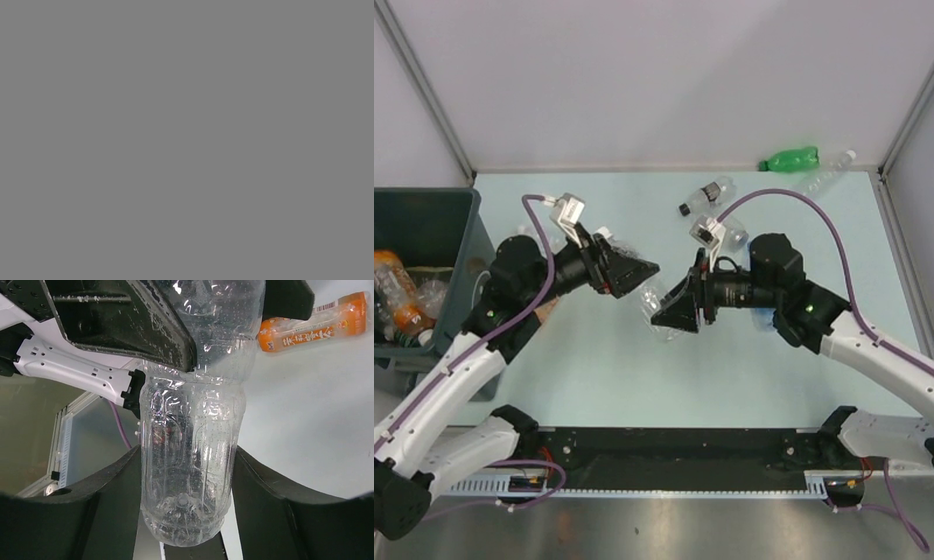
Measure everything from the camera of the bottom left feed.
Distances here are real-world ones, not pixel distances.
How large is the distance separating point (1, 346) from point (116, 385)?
0.631 feet

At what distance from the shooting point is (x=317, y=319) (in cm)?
38.2

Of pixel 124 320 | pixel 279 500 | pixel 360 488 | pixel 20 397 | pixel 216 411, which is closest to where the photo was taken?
pixel 279 500

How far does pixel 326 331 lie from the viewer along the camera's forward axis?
0.384 m

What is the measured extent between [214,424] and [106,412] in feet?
2.242

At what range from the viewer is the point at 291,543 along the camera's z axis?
6.1 centimetres

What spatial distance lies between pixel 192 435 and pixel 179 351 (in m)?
0.056

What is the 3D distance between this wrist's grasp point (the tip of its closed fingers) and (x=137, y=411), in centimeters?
33.0

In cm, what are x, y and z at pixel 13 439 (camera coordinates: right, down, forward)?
(-90.3, 9.0, 115.8)

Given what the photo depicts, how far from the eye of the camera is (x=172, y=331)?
8.0cm

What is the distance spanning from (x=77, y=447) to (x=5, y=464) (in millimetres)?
714

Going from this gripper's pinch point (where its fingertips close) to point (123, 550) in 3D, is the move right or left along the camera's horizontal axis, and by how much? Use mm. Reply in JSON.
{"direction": "left", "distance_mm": 27}

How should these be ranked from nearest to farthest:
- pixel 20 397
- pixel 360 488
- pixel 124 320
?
pixel 124 320
pixel 360 488
pixel 20 397

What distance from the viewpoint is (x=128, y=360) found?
781mm

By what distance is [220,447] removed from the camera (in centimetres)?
13.2

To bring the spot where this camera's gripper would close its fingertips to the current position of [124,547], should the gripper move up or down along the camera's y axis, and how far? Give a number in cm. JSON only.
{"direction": "down", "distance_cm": 3.7}

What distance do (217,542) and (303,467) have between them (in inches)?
7.45

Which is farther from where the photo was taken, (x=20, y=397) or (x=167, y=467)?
(x=20, y=397)

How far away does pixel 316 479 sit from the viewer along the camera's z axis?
1.119 ft

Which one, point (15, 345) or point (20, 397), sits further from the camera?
point (20, 397)

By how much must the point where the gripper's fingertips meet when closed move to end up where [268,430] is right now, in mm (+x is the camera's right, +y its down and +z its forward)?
(144, 0, 265)

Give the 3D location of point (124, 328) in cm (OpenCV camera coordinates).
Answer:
(-2.9, -4.1, 10.0)

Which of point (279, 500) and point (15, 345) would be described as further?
point (15, 345)

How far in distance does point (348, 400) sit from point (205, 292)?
35.5cm

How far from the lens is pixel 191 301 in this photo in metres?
0.102

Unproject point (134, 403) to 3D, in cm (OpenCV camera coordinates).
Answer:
(-10.7, -3.5, 44.4)

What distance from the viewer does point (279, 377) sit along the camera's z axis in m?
0.444
